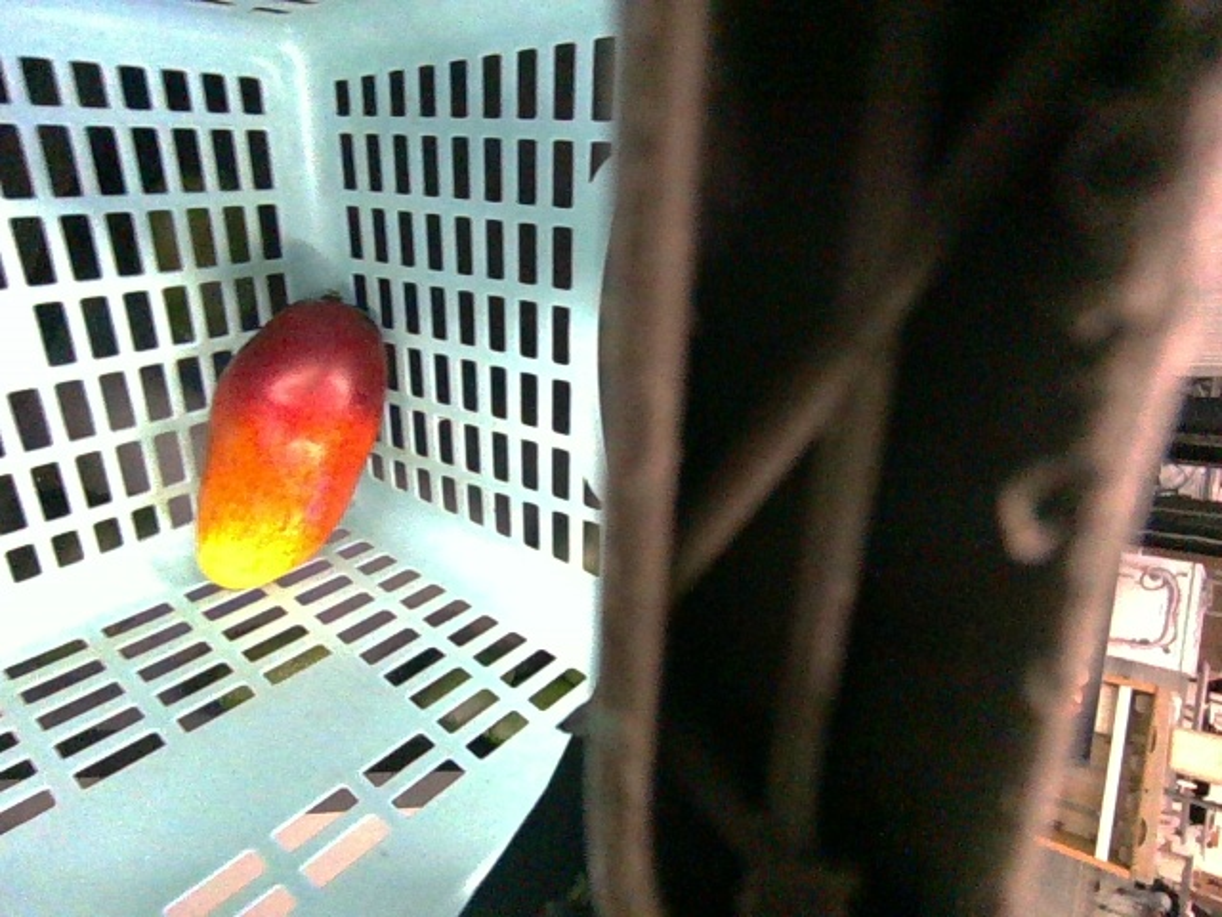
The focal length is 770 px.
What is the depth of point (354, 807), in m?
0.230
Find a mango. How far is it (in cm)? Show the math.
Pixel: (293, 440)
Edge pixels: (270, 579), (314, 300)
Size in the image = √((314 - 270)² + (579 - 300)²) = 282 px
True size ≈ 10.9 cm
Depth = focal length · true size / size in the image = 770 · 10.9 / 282 = 29.8 cm
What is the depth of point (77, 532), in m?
0.279
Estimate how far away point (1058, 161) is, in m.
0.063
